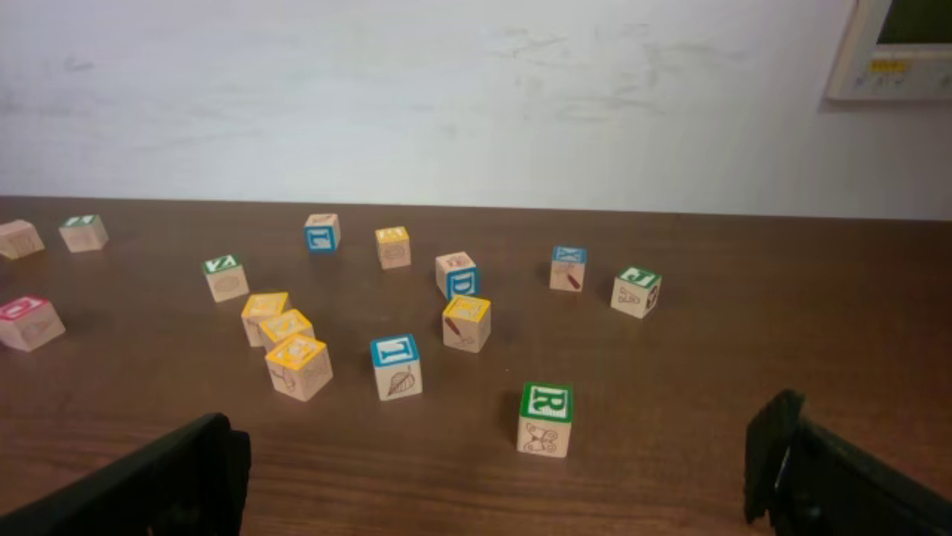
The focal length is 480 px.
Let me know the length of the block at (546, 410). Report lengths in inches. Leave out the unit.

1.7

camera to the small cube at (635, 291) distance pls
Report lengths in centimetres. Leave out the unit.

40.6

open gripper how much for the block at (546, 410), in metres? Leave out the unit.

0.030

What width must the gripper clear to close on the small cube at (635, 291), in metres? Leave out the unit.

0.037

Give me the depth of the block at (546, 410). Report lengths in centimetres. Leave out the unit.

28.4

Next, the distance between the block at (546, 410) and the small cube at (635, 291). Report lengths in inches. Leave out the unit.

6.6

